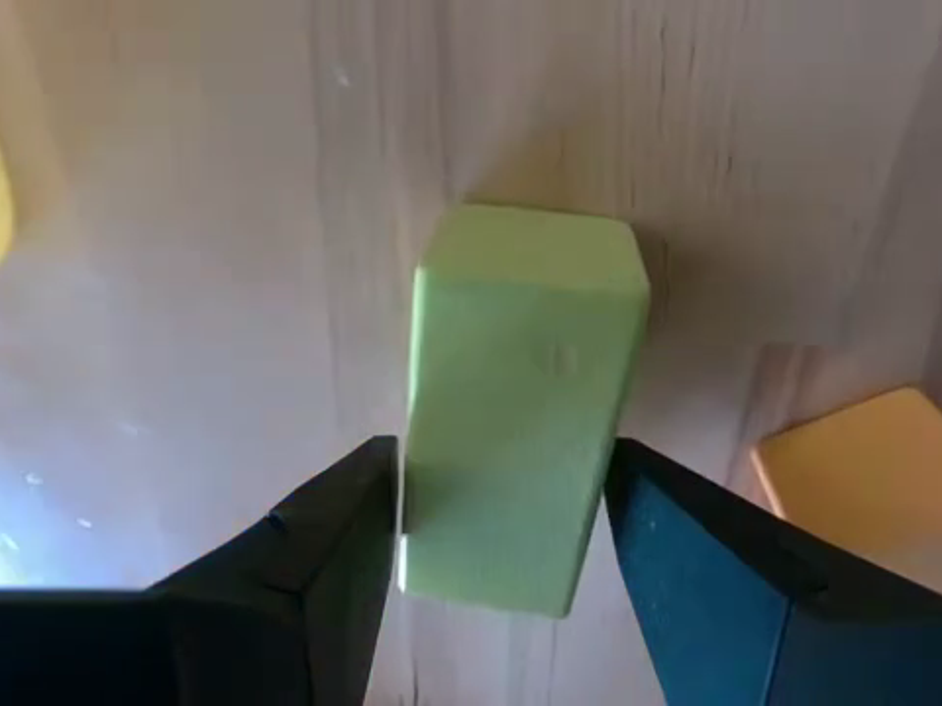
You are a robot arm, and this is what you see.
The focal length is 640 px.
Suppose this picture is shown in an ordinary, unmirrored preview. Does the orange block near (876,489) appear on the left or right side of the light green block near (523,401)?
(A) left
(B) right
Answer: B
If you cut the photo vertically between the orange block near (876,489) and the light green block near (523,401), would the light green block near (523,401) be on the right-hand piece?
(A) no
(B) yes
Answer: A
